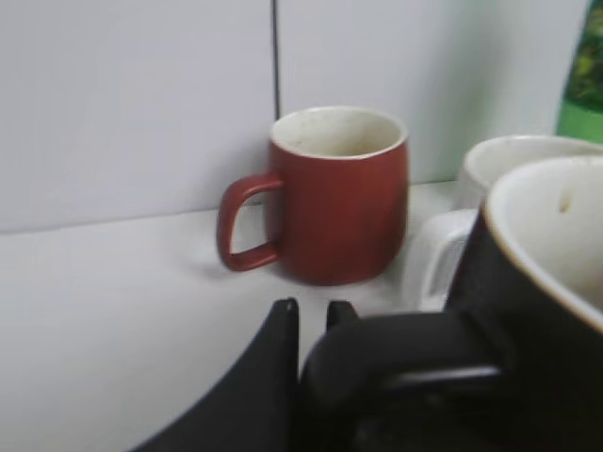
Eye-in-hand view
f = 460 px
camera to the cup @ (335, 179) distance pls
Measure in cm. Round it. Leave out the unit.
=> 23
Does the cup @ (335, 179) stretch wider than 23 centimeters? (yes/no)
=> no
